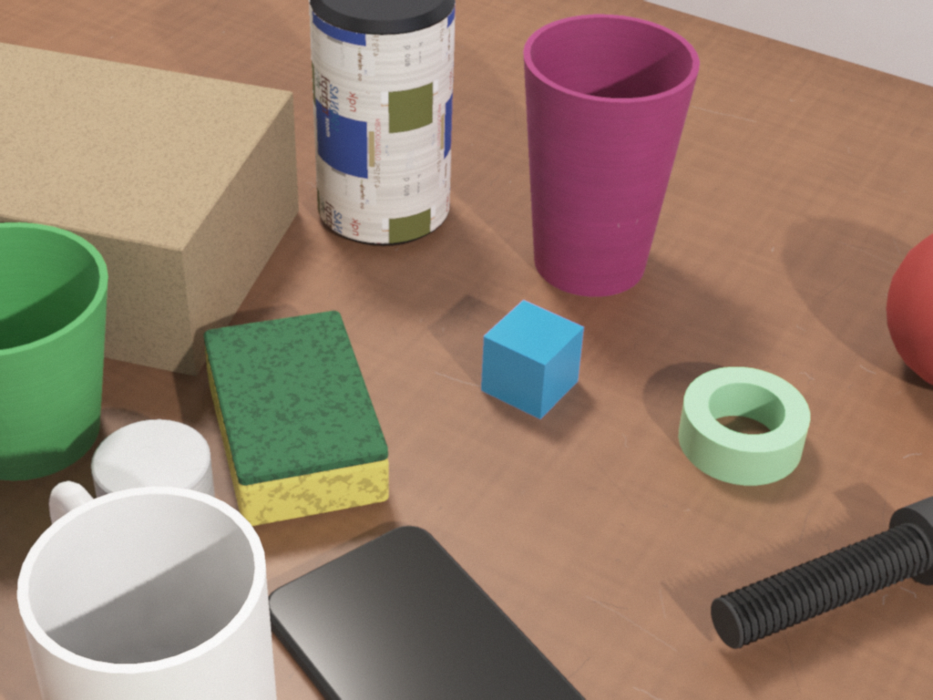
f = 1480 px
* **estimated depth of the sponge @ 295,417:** 58.8cm
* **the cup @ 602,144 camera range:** 63.5cm
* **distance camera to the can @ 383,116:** 67.3cm
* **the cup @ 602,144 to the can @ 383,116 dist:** 10.5cm
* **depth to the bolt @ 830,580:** 54.1cm
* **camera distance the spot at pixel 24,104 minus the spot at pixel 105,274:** 10.6cm
